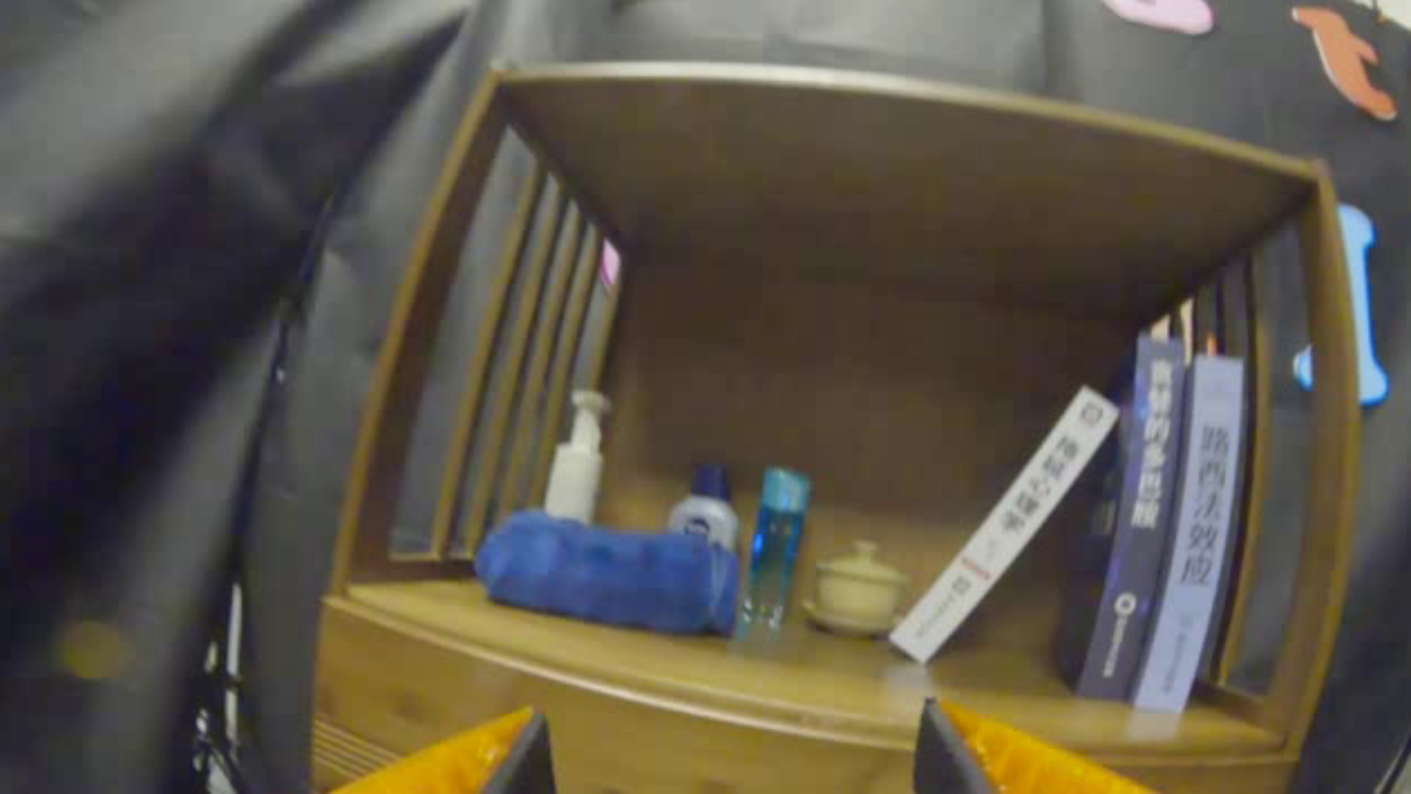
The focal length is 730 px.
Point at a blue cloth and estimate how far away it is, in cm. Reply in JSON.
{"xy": [642, 580], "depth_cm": 44.2}
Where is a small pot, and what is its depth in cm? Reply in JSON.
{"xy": [862, 584], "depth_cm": 56.0}
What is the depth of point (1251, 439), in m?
0.407
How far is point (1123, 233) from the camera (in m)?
0.477
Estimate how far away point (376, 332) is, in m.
0.725
